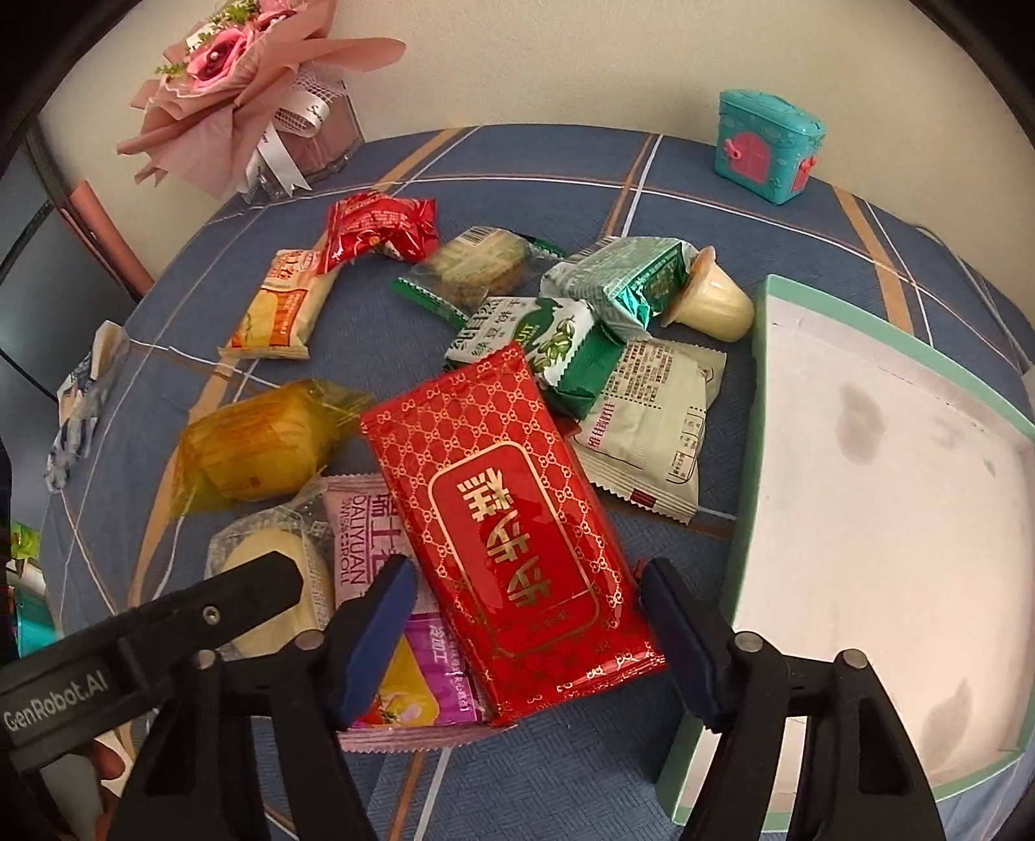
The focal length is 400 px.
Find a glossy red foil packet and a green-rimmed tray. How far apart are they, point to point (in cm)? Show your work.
Glossy red foil packet: at (504, 521), depth ≈ 11.3 cm
Green-rimmed tray: at (846, 430), depth ≈ 14.6 cm
Offset in the image plane ≈ 16.4 cm
Depth offset = 14.6 − 11.3 = 3.3 cm
Straight-line distance = √(offset in the image plane² + depth offset²) = √(16.4² + 3.3²) = 16.7 cm
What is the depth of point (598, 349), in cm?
14.7
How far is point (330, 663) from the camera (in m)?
0.066
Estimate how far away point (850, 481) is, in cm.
13.6
